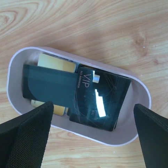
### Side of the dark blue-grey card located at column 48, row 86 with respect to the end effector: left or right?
left

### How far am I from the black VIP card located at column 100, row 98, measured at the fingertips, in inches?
2.7 in

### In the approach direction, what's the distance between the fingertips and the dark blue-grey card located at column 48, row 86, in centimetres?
6.1 cm

